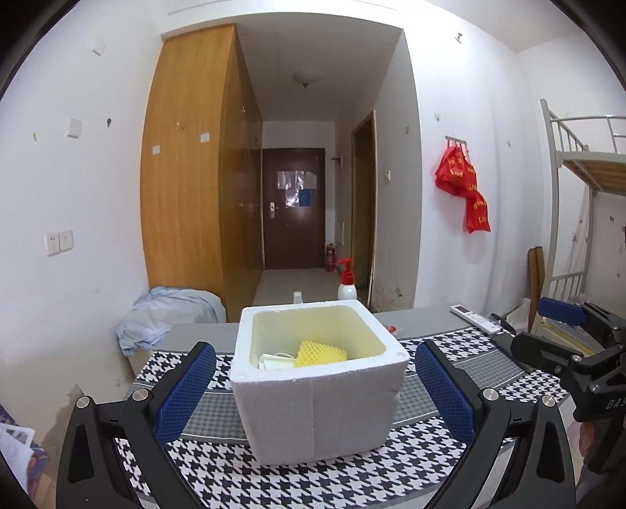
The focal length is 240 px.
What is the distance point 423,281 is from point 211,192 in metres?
1.487

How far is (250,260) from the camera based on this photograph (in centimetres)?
261.5

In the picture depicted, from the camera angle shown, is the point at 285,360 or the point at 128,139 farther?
the point at 128,139

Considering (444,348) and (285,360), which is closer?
(285,360)

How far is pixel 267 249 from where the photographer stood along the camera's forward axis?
395.6 cm

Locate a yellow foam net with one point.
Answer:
(319,354)

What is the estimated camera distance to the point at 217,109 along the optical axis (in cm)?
116.9

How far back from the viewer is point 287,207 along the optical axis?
383.1cm

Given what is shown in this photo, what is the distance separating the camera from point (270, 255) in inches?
156.99

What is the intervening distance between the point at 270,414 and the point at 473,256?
1821mm

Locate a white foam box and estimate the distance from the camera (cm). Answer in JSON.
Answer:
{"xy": [317, 376], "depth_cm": 20.0}

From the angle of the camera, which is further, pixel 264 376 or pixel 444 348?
pixel 444 348

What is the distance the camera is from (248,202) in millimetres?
2494

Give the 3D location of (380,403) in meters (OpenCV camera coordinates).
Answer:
(0.072, 0.142, 0.226)

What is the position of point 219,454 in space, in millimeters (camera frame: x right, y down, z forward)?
(-130, 250, 242)

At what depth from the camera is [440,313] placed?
66.9 cm

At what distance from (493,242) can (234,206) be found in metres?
2.095

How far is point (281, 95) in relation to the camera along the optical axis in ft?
8.059

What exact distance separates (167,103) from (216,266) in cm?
119.7
